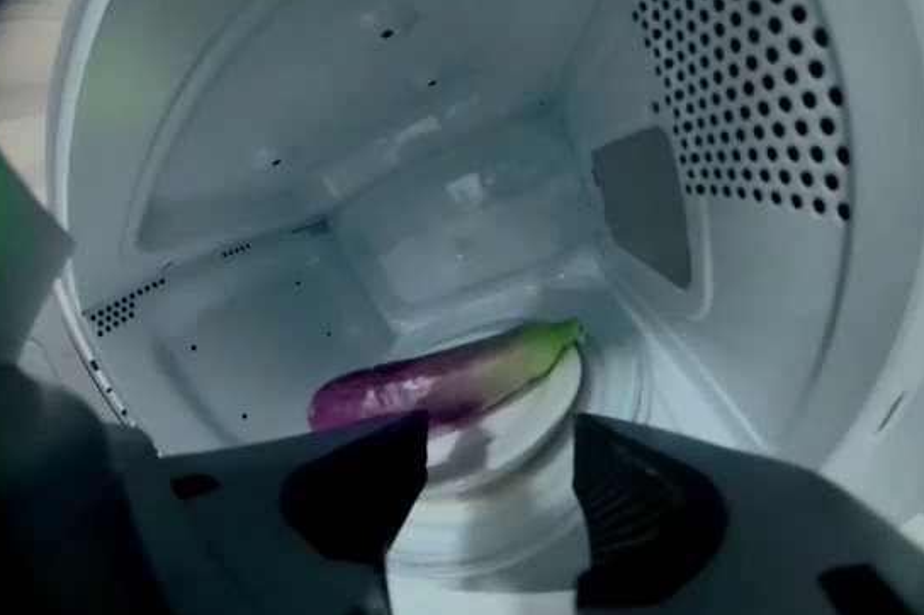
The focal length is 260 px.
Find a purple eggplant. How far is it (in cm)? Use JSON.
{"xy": [437, 381], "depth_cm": 12.2}
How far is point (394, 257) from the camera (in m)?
0.270
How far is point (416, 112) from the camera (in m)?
0.163
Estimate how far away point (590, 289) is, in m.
0.218
